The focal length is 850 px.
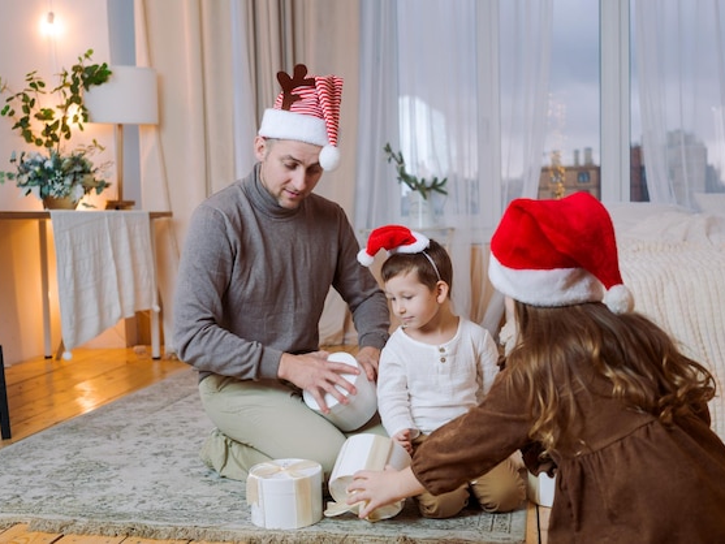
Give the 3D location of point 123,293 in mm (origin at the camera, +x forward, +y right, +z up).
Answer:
(3685, -1035, -93)

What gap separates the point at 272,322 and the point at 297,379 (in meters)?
0.23

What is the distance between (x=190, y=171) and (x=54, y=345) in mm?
1125

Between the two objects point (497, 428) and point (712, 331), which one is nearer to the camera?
point (497, 428)

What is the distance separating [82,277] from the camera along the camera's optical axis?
3442 millimetres

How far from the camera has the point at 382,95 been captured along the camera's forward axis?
179 inches

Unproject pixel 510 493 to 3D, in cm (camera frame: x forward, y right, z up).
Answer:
(183, 32, -48)

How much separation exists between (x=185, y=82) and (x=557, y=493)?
3.41m

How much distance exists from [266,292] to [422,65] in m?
2.71

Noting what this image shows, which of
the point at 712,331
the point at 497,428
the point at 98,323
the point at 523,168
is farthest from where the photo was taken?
the point at 523,168

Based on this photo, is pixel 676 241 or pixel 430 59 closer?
pixel 676 241

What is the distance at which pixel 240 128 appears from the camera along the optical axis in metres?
4.38

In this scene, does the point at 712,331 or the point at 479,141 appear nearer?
the point at 712,331

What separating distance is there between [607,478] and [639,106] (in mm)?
3722

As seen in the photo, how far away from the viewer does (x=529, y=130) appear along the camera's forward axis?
14.4 feet

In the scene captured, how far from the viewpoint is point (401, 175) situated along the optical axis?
4376 millimetres

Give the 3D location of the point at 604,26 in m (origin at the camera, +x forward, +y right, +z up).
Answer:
(4.58, 1.31, 1.33)

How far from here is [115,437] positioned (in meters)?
2.57

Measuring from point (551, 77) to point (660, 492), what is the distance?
149 inches

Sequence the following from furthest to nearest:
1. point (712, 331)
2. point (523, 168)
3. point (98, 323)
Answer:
point (523, 168) → point (98, 323) → point (712, 331)

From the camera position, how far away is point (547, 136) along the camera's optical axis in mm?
4620

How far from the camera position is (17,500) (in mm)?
1986

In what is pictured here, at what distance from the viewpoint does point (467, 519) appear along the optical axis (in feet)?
5.93
